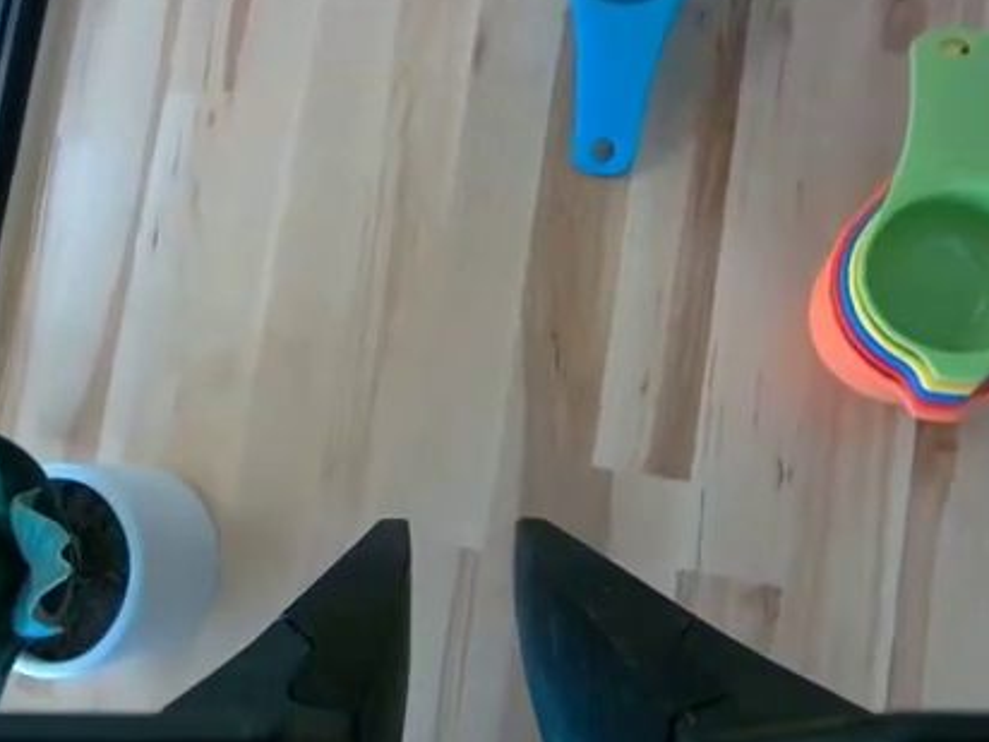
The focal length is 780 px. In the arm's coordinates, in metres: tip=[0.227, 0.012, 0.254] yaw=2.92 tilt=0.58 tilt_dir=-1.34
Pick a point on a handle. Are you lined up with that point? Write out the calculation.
Handle: pixel (615, 44)
Spot straight below the gripper: (581, 554)
Gap right in the image ≈ 0.027 m
Gap up in the image ≈ 0.234 m
Image right, in the arm's axes = (cos(yaw), sin(yaw)) = (cos(2.92), sin(2.92)) = (-0.976, 0.220)
Image up, in the arm's axes = (-sin(yaw), cos(yaw)) = (-0.220, -0.976)
Move = gap right · image right + gap up · image up = 0.027 · (-0.976, 0.220) + 0.234 · (-0.220, -0.976) = (-0.078, -0.222) m
New position = tip + move = (0.227, 0.012) + (-0.078, -0.222) = (0.149, -0.210) m
Distance to move = √((-0.078)² + (-0.222)²) = 0.235 m
Lined up (within 0.02 m)? 0.235 ≥ 0.02, so no
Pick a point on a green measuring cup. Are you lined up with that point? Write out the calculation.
Green measuring cup: pixel (973, 267)
Spot straight below the gripper: (581, 554)
Gap right in the image ≈ 0.151 m
Gap up in the image ≈ 0.106 m
Image right, in the arm's axes = (cos(yaw), sin(yaw)) = (cos(2.92), sin(2.92)) = (-0.976, 0.220)
Image up, in the arm's axes = (-sin(yaw), cos(yaw)) = (-0.220, -0.976)
Move = gap right · image right + gap up · image up = 0.151 · (-0.976, 0.220) + 0.106 · (-0.220, -0.976) = (-0.171, -0.070) m
New position = tip + move = (0.227, 0.012) + (-0.171, -0.070) = (0.056, -0.058) m
Distance to move = √((-0.171)² + (-0.070)²) = 0.185 m
Lined up (within 0.02 m)? 0.185 ≥ 0.02, so no
